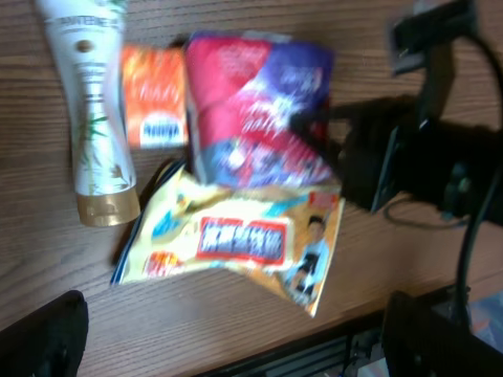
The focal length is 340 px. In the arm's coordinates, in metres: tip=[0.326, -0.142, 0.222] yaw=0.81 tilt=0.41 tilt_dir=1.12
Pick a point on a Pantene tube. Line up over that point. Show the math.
Pantene tube: pixel (83, 21)
Going straight down, the gripper lands at: (134, 155)
Gap right in the image ≈ -0.026 m
Gap up in the image ≈ 0.094 m
Image right, in the arm's axes = (cos(yaw), sin(yaw)) = (cos(0.81), sin(0.81)) = (0.689, 0.724)
Image up, in the arm's axes = (-sin(yaw), cos(yaw)) = (-0.724, 0.689)
Move = gap right · image right + gap up · image up = -0.026 · (0.689, 0.724) + 0.094 · (-0.724, 0.689) = (-0.086, 0.046) m
New position = tip + move = (0.326, -0.142) + (-0.086, 0.046) = (0.240, -0.096) m
Distance to move = √((-0.086)² + 0.046²) = 0.098 m
Lined up to begin with (within 0.02 m)? 0.098 ≥ 0.02, so no
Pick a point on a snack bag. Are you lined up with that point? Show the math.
Snack bag: pixel (152, 67)
Going straight down, the gripper lands at: (134, 155)
Gap right in the image ≈ 0.019 m
Gap up in the image ≈ 0.065 m
Image right, in the arm's axes = (cos(yaw), sin(yaw)) = (cos(0.81), sin(0.81)) = (0.689, 0.724)
Image up, in the arm's axes = (-sin(yaw), cos(yaw)) = (-0.724, 0.689)
Move = gap right · image right + gap up · image up = 0.019 · (0.689, 0.724) + 0.065 · (-0.724, 0.689) = (-0.034, 0.059) m
New position = tip + move = (0.326, -0.142) + (-0.034, 0.059) = (0.292, -0.083) m
Distance to move = √((-0.034)² + 0.059²) = 0.068 m
Lined up (within 0.02 m)? 0.068 ≥ 0.02, so no
